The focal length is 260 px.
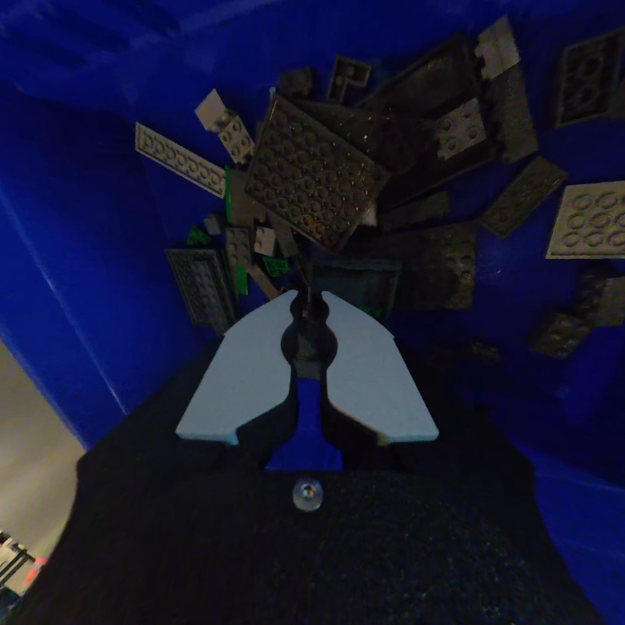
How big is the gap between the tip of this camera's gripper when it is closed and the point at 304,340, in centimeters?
5.3

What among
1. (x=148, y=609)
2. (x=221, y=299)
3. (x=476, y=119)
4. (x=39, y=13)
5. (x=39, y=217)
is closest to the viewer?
(x=148, y=609)

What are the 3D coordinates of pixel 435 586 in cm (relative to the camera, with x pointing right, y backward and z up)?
(1.8, -3.9, -4.1)

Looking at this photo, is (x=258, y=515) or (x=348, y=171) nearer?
(x=258, y=515)

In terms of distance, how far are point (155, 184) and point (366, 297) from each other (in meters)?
0.158

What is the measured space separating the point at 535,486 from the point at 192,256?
0.756 feet

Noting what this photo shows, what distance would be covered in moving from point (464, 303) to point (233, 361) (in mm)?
129

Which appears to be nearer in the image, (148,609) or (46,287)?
(148,609)

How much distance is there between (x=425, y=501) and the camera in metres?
0.048

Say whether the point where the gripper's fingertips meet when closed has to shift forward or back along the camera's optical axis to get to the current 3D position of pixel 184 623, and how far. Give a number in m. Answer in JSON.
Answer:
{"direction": "back", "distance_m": 0.108}

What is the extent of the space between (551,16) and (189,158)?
0.172m

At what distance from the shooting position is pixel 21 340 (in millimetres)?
126

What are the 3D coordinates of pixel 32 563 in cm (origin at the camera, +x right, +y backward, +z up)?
(-363.8, -341.0, -326.6)

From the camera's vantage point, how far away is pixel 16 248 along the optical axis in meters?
0.122

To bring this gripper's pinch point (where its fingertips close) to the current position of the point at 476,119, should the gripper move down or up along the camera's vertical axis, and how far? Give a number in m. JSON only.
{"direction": "up", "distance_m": 0.070}

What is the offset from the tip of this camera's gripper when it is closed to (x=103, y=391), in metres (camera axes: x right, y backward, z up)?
(-0.127, -0.017, -0.057)

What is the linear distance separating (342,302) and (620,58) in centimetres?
12.5

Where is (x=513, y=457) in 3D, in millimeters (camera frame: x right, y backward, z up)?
(46, -60, -33)

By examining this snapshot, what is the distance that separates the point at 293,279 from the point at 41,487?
29.02 inches

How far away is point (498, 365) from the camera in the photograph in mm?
161

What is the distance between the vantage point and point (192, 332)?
22.0cm

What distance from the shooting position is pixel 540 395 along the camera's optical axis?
0.162 m

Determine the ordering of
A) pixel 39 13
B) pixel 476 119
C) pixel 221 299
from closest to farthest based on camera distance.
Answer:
1. pixel 39 13
2. pixel 476 119
3. pixel 221 299

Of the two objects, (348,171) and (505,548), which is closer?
(505,548)

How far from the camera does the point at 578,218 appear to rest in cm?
11.7

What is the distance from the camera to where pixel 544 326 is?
0.450 feet

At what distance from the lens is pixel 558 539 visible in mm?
110
